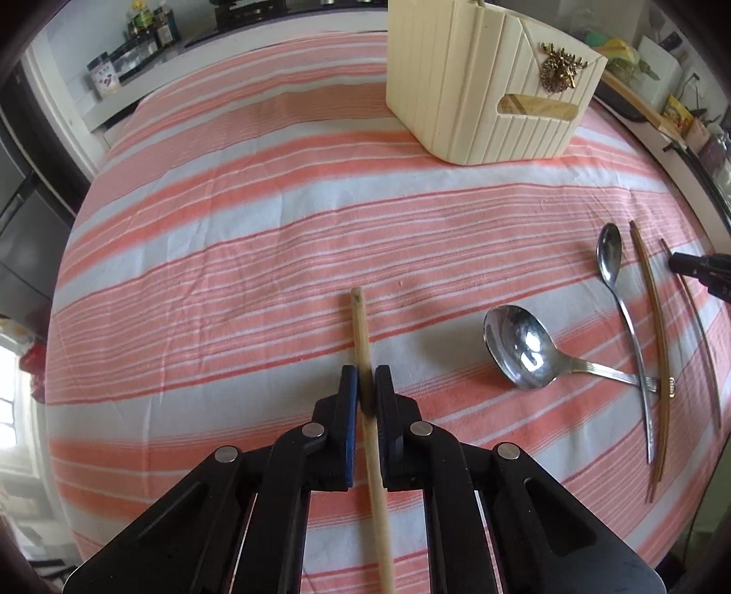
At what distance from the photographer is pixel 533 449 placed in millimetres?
109

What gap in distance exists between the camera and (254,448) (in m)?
0.113

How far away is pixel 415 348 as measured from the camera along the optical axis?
5.21 inches

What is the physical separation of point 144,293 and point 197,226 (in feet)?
0.189

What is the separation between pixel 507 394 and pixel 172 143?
0.360 m

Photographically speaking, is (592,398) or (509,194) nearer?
(592,398)

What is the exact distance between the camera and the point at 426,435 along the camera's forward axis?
0.252 ft

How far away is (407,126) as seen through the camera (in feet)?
0.668

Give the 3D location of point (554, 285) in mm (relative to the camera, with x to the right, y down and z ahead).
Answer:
(118, -11, 145)

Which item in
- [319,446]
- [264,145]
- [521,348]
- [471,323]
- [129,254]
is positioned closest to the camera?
[319,446]

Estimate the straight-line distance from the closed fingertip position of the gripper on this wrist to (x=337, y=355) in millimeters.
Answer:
15

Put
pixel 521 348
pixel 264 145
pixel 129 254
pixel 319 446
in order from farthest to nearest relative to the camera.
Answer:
pixel 264 145
pixel 129 254
pixel 521 348
pixel 319 446

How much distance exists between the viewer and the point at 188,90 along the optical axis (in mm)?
286

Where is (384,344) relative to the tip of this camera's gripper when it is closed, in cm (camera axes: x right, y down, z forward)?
(1.1, -1.5, 0.3)

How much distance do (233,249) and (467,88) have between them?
0.576ft

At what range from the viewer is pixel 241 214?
16.6 centimetres

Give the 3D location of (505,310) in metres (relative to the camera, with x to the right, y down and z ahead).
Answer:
(0.065, 0.004, 0.118)

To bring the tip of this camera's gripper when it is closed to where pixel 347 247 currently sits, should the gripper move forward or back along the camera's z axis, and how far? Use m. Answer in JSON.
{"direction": "forward", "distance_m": 0.024}

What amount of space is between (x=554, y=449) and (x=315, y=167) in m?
0.230

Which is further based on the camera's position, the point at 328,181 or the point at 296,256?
the point at 328,181

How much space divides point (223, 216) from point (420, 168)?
0.459ft

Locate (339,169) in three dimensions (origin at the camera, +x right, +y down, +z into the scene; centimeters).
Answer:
(-1.6, -9.2, 18.0)

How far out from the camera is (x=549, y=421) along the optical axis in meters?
0.114

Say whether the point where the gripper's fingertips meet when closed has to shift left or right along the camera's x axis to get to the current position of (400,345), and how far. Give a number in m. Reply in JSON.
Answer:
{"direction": "right", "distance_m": 0.018}

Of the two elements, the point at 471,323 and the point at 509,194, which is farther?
the point at 509,194

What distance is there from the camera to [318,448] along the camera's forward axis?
0.074 metres

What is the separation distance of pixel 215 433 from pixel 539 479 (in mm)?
135
